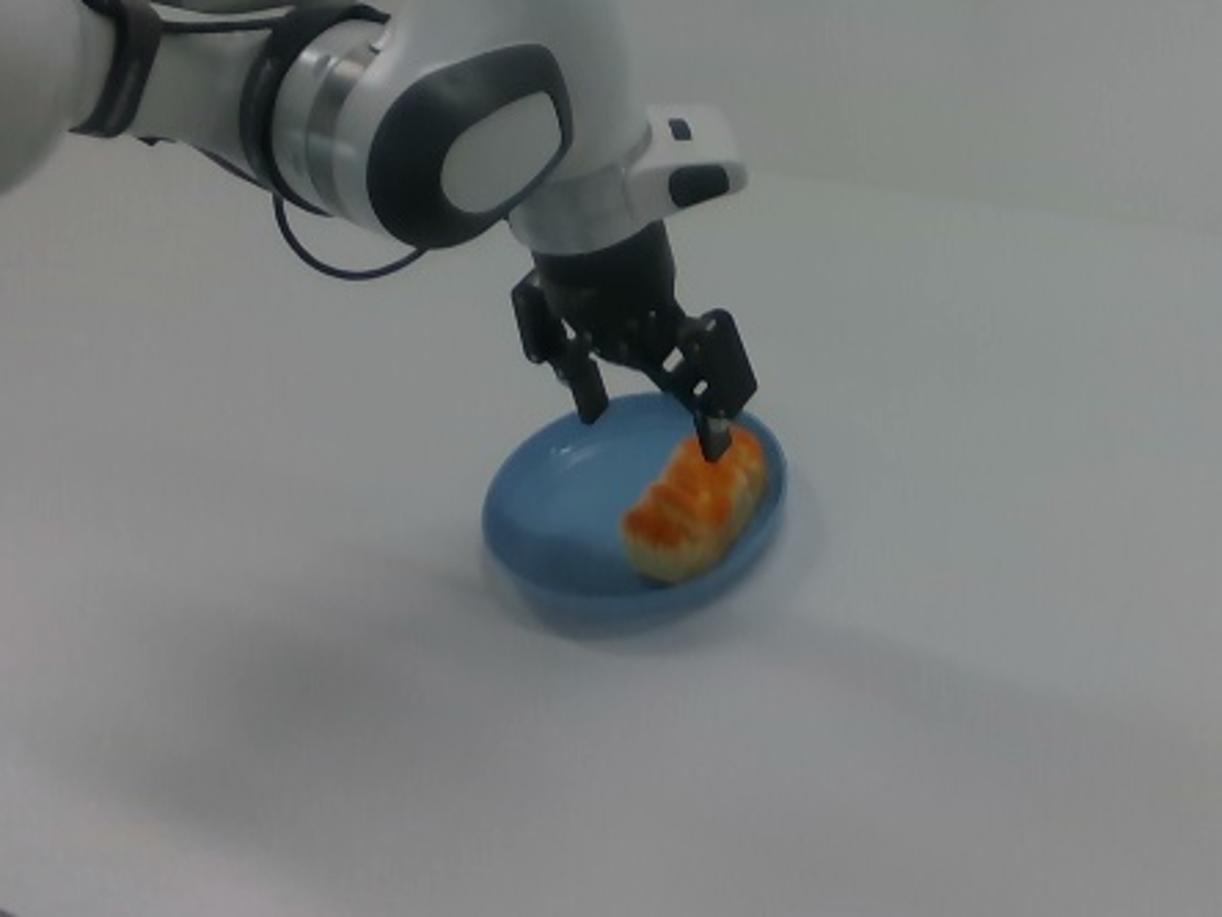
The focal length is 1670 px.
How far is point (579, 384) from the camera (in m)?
1.00
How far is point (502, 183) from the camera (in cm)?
77.6
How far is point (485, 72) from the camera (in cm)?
76.2
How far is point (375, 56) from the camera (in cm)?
76.4
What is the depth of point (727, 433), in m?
0.96
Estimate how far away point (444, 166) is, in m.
0.75
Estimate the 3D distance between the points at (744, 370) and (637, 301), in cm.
7.7
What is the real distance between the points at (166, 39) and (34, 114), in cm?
17.5
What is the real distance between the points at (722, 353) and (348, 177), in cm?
25.4
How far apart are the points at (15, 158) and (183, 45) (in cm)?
18.3
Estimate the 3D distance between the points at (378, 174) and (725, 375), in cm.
25.2
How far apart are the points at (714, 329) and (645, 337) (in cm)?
4.4
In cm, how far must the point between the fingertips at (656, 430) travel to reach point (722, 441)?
5.9
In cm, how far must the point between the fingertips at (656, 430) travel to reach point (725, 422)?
6.2
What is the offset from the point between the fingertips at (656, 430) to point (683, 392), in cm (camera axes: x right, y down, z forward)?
1.9, -2.8, -6.3
